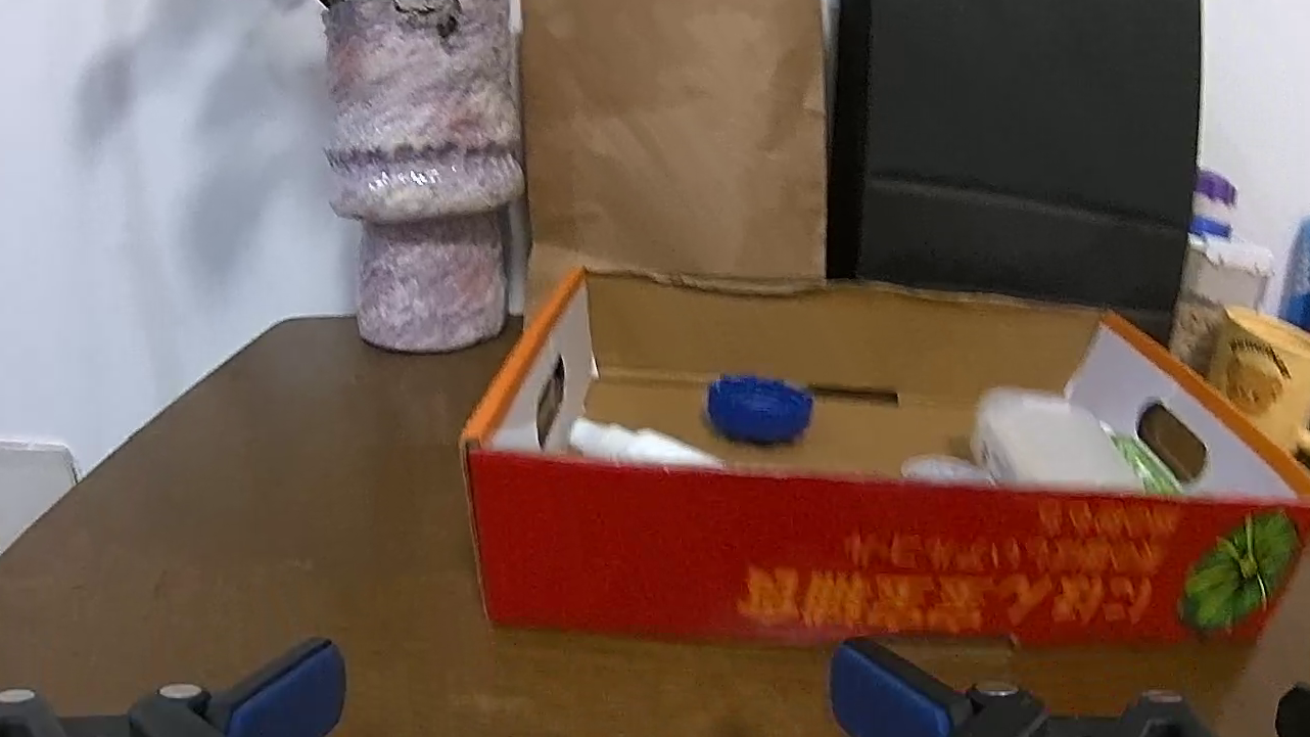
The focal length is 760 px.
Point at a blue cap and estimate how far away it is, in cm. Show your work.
Location: (749, 408)
Opposite edges: (707, 404), (811, 416)
Size in pixels = √((811 - 707)² + (416 - 404)²) = 105 px
Actual size ≈ 5.4 cm
Distance from the camera = focal length × actual size / size in pixels = 760 × 5.4 / 105 = 39.1 cm
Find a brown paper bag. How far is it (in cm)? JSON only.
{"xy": [670, 85], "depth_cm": 46.1}
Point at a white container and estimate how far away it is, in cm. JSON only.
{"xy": [1044, 441], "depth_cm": 29.8}
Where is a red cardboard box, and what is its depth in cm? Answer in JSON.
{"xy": [806, 542], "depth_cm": 22.7}
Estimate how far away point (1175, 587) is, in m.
0.217
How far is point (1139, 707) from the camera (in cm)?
8.0
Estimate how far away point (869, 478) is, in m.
0.213
